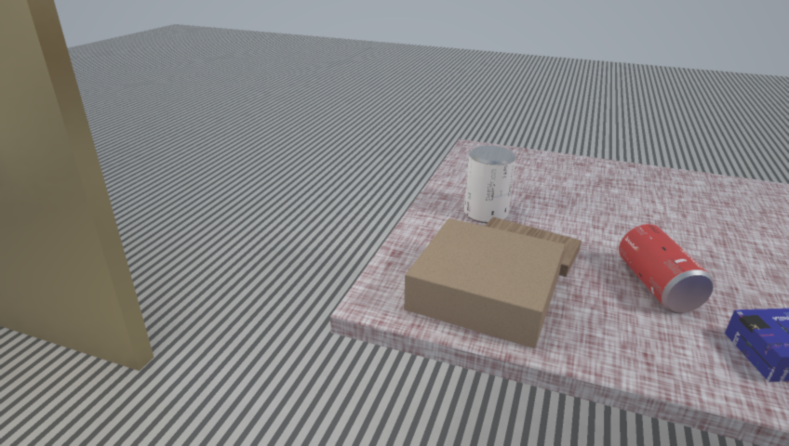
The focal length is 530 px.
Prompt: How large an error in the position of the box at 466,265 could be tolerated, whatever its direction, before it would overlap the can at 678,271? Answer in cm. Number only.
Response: 9.3

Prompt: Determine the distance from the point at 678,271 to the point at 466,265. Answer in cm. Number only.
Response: 25.6

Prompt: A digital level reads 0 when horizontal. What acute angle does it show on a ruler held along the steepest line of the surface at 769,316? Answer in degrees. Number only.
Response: 0

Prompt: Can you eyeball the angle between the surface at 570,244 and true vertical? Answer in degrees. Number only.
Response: 90

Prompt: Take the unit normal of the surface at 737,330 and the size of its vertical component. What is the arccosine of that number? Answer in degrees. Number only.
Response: 90

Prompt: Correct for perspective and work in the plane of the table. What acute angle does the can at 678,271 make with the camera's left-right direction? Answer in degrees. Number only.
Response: 84

